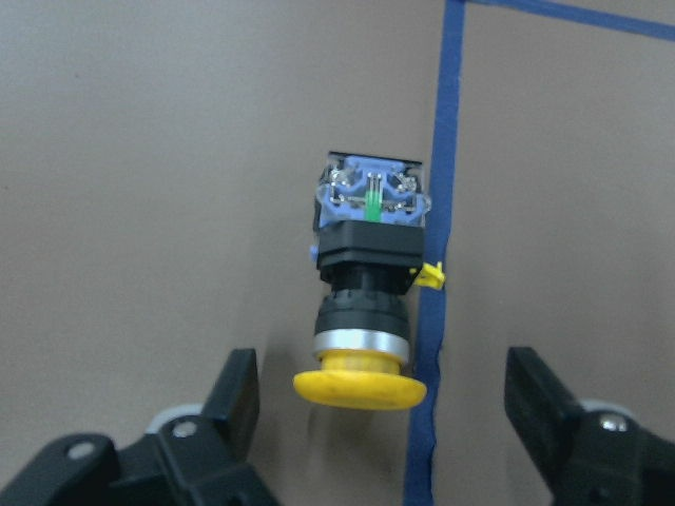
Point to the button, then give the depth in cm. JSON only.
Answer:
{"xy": [369, 286], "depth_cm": 14.8}

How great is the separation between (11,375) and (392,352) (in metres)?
0.12

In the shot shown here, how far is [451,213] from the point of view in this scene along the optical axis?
0.19 metres

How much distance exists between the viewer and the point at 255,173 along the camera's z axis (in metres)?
0.19

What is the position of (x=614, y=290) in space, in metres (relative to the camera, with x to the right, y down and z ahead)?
(0.101, 0.015, 0.185)

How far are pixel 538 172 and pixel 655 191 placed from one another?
0.165 feet

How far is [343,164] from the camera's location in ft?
0.54

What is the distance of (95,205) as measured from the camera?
17.7 centimetres

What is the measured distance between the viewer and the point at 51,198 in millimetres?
176

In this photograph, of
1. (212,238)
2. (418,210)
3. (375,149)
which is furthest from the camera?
(375,149)

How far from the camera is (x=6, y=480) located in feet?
0.47

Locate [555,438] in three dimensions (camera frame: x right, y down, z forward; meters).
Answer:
(0.049, 0.044, 0.115)

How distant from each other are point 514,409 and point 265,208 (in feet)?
0.35

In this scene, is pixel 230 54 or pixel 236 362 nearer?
pixel 236 362

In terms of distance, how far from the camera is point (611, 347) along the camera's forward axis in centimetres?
17.7

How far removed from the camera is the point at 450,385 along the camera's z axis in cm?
16.7

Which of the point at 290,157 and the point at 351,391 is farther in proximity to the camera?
the point at 290,157

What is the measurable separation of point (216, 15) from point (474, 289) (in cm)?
15.8
